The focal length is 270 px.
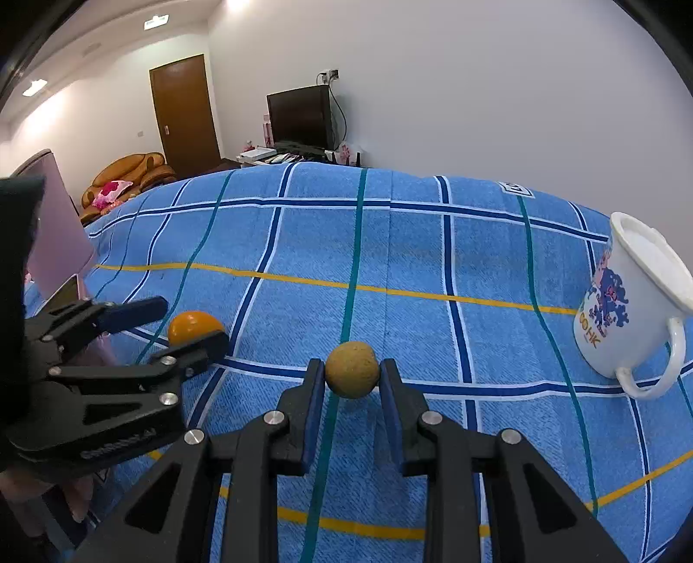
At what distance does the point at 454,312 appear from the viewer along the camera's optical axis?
18.1cm

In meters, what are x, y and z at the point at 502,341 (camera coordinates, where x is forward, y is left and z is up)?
(0.158, -0.104, -0.029)

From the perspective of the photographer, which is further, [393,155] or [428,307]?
[393,155]

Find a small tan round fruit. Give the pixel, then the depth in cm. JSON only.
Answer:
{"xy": [351, 368], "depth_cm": 11.1}

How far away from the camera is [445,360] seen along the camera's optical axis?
6.02 inches

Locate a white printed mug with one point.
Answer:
[628,299]

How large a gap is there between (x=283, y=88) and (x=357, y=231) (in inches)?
89.18

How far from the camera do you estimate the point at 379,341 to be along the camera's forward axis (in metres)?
0.166

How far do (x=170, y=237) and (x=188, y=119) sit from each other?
4.280m

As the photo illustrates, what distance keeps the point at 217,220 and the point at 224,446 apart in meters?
0.241

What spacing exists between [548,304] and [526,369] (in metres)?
0.082

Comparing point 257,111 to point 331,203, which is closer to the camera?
point 331,203

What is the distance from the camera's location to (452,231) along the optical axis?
205mm

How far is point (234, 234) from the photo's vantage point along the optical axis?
0.777ft

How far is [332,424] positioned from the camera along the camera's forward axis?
0.420 feet

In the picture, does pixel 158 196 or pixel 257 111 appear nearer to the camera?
pixel 158 196

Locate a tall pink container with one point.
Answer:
(56, 224)

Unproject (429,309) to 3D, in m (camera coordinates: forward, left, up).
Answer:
(0.185, -0.057, -0.007)

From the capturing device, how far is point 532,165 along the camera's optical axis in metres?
0.776

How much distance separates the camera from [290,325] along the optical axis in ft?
0.583
